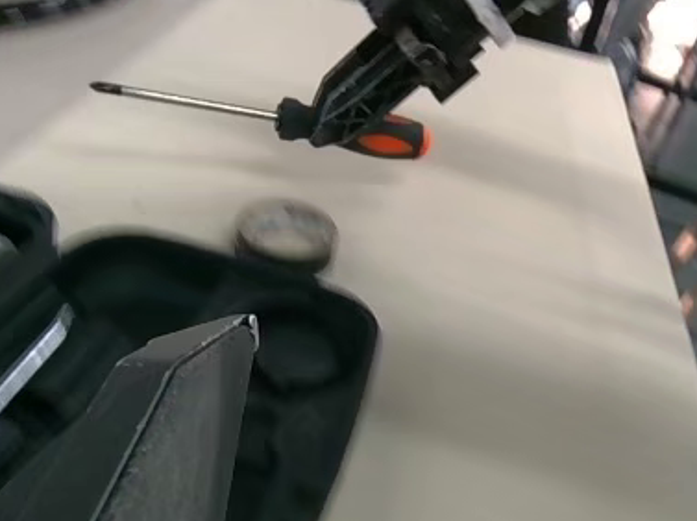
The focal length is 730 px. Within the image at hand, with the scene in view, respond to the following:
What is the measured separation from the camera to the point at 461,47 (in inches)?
14.08

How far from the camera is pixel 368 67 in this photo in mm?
376

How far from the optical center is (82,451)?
0.224 feet

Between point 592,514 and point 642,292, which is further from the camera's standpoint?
point 642,292

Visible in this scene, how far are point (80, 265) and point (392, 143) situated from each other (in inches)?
8.15

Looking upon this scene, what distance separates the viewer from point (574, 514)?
271 millimetres

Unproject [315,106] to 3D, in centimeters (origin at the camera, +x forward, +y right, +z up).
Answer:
(39.6, -1.6, 8.1)

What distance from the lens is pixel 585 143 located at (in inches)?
22.47

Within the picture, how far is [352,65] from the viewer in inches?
15.03

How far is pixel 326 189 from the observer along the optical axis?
44.8 cm

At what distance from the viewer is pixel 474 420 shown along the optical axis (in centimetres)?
30.8

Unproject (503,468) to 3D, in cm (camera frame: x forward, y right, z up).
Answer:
(28.7, 6.3, -8.5)

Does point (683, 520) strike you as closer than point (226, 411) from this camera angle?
No

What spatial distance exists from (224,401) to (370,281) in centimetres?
28.8

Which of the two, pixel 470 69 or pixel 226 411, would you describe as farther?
pixel 470 69

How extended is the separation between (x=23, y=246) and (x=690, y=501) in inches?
11.55

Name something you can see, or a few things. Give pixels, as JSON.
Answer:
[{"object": "screwdriver", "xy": [261, 117]}]
